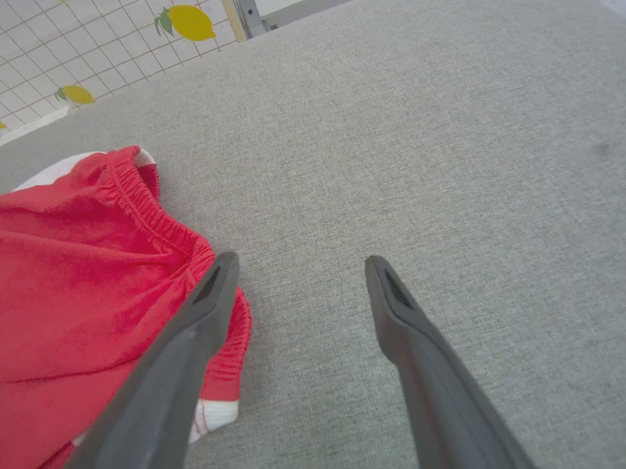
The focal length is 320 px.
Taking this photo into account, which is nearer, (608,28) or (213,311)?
(213,311)

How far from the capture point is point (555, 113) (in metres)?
0.204

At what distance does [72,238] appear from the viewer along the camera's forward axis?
0.611 feet

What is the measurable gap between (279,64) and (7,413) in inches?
11.60

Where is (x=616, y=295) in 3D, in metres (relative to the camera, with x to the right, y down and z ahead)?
(0.137, 0.027, 0.150)

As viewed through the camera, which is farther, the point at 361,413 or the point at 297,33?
the point at 297,33

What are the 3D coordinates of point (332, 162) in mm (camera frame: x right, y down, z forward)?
(12, -47, 209)

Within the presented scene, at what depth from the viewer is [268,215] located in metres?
0.197

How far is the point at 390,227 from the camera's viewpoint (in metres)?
0.181

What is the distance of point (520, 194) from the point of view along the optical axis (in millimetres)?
181

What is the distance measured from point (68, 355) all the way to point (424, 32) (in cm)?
33.0

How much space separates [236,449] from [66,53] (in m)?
0.880

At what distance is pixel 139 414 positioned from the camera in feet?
0.190

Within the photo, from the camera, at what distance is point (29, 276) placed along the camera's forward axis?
16.8 centimetres

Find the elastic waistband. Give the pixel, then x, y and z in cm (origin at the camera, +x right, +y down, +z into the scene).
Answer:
[159, 215], at (-8.5, -1.0, 17.3)

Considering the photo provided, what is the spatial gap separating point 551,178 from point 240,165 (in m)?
0.184

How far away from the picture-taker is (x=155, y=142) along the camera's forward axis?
250mm

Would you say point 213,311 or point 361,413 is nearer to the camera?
point 213,311
